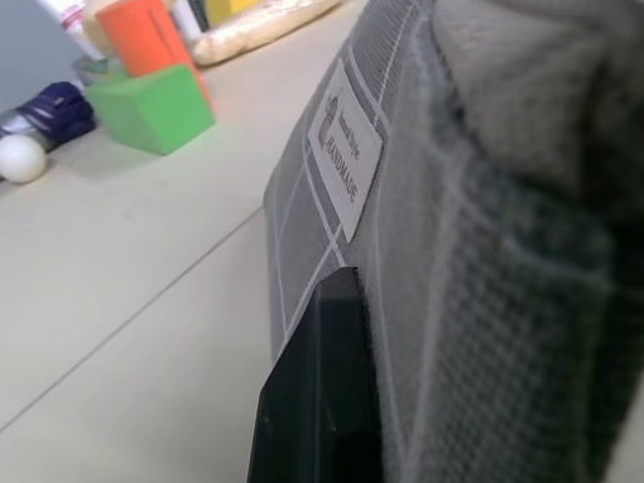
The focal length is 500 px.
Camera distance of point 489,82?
66 mm

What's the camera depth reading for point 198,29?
586 mm

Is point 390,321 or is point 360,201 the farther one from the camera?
point 360,201

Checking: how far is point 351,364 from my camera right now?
68 mm

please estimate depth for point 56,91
493 mm

